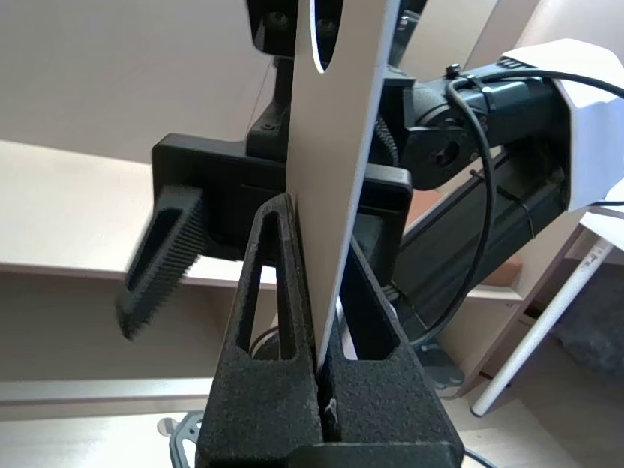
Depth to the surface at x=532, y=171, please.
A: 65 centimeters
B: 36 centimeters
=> B: 36 centimeters
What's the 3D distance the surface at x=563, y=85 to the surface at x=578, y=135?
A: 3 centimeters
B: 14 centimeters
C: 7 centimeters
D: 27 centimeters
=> A: 3 centimeters
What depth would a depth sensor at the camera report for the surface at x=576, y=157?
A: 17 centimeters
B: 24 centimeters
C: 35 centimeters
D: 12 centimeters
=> C: 35 centimeters
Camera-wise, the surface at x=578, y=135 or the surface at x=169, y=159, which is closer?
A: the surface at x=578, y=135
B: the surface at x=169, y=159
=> B: the surface at x=169, y=159
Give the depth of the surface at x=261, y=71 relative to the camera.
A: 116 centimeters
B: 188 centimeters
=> A: 116 centimeters
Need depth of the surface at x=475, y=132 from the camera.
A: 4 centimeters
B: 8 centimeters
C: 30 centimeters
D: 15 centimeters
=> C: 30 centimeters
